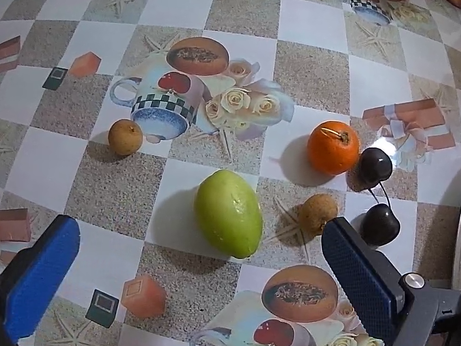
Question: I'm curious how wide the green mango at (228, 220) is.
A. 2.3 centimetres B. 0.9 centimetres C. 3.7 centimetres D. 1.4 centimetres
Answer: C

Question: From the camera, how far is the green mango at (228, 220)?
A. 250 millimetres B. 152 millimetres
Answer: B

